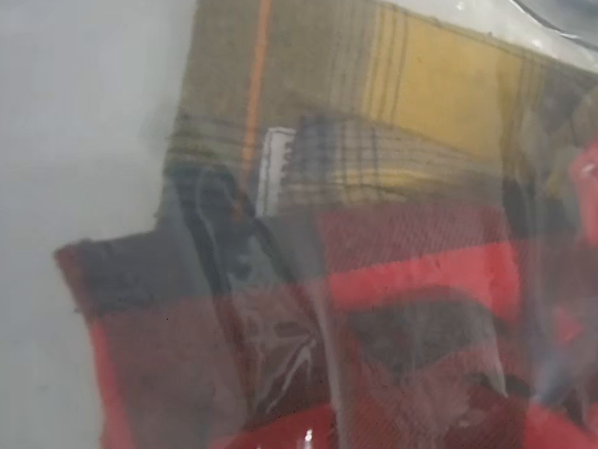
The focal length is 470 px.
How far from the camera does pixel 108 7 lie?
0.161 metres

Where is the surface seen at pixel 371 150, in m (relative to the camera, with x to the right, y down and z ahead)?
(0.022, -0.020, 0.139)

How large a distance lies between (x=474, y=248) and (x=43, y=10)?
0.131m

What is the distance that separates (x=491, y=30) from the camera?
17.1 centimetres

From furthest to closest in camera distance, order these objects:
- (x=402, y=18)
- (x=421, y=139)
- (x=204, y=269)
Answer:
(x=402, y=18)
(x=421, y=139)
(x=204, y=269)

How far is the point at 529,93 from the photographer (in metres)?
0.152

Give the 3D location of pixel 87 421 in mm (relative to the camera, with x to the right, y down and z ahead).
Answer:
(-48, 45, 129)

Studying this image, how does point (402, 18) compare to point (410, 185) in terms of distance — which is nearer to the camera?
point (410, 185)

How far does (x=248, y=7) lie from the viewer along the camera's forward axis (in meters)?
0.161

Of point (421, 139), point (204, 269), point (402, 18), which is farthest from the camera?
point (402, 18)

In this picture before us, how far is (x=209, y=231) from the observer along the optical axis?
12.6cm

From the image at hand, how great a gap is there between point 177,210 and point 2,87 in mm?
56

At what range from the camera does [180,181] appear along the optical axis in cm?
13.7

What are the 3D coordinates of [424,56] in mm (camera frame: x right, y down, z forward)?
(42, -52, 158)

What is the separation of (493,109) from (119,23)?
0.112m

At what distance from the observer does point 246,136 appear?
142mm

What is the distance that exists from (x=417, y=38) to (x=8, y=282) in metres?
0.131

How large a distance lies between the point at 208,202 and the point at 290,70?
0.154 feet

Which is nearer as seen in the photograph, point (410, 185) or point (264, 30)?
point (410, 185)

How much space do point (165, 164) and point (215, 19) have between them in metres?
0.046

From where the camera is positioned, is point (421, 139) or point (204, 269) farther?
point (421, 139)

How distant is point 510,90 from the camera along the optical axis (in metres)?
0.153

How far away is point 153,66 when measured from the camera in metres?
0.156
